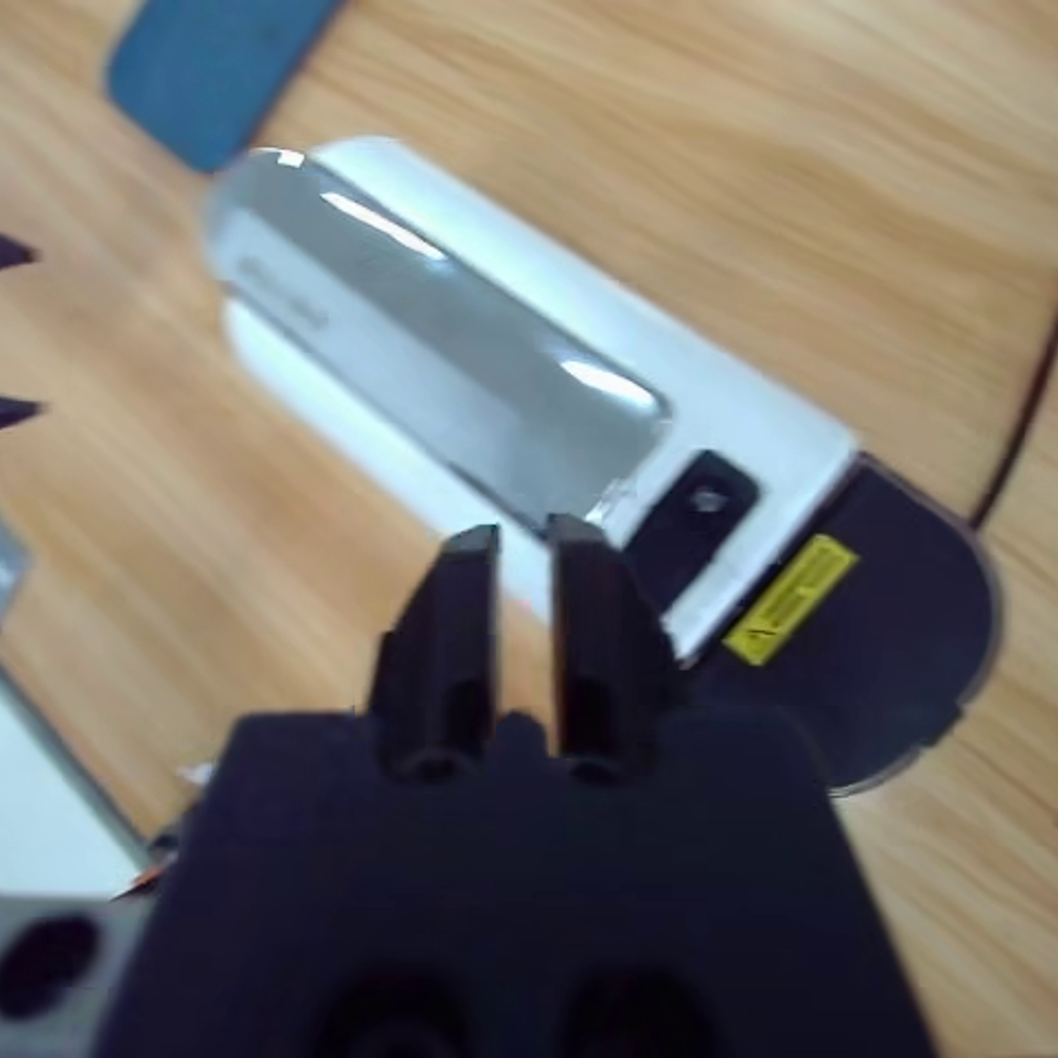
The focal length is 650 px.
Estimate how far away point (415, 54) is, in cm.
43.3
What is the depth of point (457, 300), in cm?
18.8
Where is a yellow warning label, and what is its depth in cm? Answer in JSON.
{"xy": [821, 563], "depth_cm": 20.3}
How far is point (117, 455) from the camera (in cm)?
51.5
